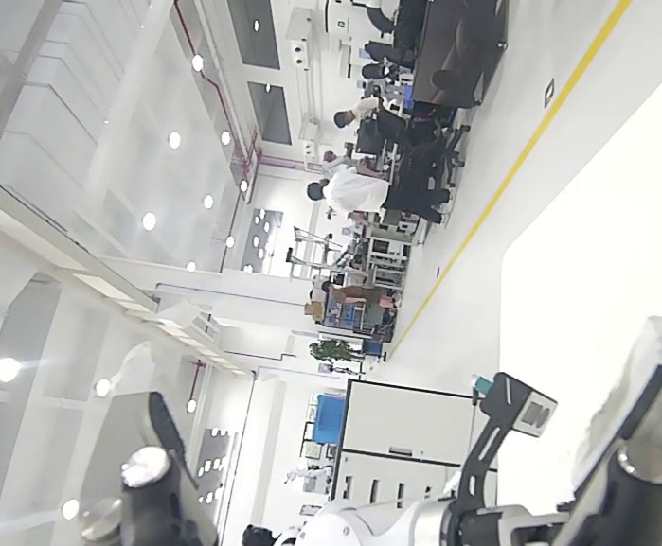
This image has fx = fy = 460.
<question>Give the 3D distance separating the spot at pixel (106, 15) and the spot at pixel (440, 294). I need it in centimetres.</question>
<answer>382.8</answer>
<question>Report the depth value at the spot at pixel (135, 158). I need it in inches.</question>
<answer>197.4</answer>
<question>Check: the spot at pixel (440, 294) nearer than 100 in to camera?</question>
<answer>No</answer>
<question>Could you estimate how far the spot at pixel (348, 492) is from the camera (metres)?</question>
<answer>2.171</answer>
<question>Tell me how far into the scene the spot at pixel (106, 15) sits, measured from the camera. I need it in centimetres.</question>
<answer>399.3</answer>
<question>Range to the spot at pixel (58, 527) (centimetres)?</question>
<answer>431.4</answer>
